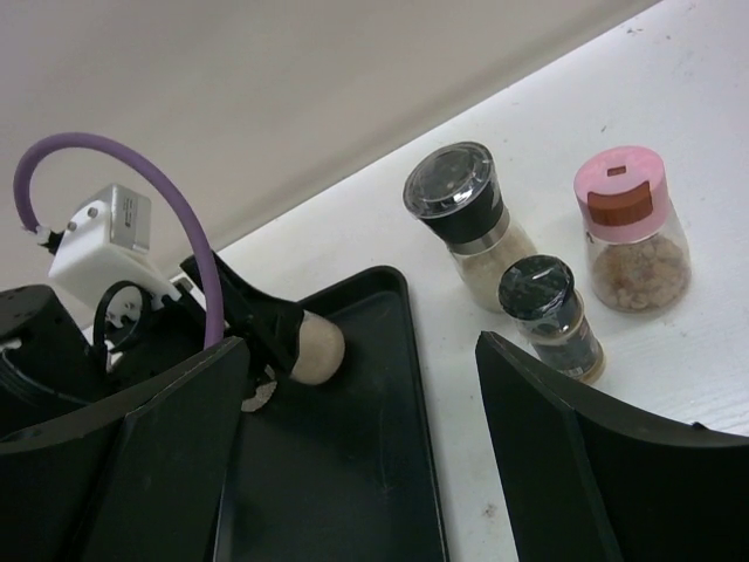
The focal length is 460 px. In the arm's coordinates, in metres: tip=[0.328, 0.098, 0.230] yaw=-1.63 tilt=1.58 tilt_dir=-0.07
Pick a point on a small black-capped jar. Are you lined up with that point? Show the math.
Small black-capped jar: pixel (540, 297)
Spot straight below the gripper: (551, 501)
Offset right in the picture ~ 0.043 m (measured in the arm's xy plane; from this camera angle, the point appears left of the landing spot)
Offset up in the picture ~ 0.071 m
Picture right, in the arm's axes = (cos(yaw), sin(yaw)) = (cos(-1.63), sin(-1.63)) = (-0.059, -0.998)
Picture up, in the arm's axes = (-sin(yaw), cos(yaw)) = (0.998, -0.059)
Move = offset right * picture right + offset up * picture up = 0.043 * (-0.059, -0.998) + 0.071 * (0.998, -0.059) = (0.068, -0.047) m
New position = tip + move = (0.328, 0.098) + (0.068, -0.047) = (0.396, 0.051) m
Distance to move = sqrt(0.068**2 + (-0.047)**2) = 0.083 m
Lined up (within 0.02 m)? 0.083 >= 0.02, so no
